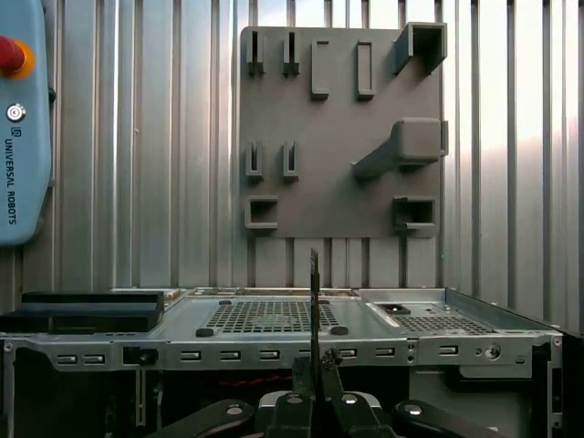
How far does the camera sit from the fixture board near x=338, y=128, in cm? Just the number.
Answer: 37.0
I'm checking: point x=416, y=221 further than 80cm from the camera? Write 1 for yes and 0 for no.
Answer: 0
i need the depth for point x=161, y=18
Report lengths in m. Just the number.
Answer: 0.370
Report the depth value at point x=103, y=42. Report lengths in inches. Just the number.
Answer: 14.5
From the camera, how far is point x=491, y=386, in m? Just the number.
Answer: 0.214
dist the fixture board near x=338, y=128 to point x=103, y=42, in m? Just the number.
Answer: 0.256
